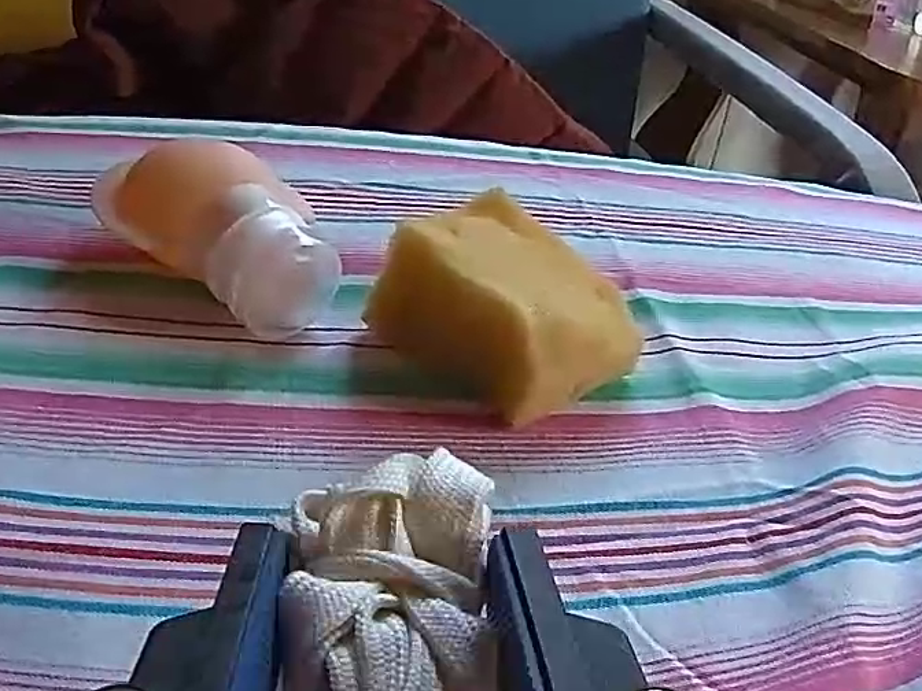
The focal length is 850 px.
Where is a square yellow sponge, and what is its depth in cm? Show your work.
Location: (476, 294)
Opposite edges: (398, 228), (591, 389)
Size in the image = √((591 - 398)² + (389 - 228)²) = 251 px
Real size ≈ 7.3 cm
Distance = focal length × real size / size in the image = 850 × 7.3 / 251 = 24.7 cm
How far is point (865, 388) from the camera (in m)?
0.27
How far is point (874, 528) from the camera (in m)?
0.21
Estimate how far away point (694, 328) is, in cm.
29.2
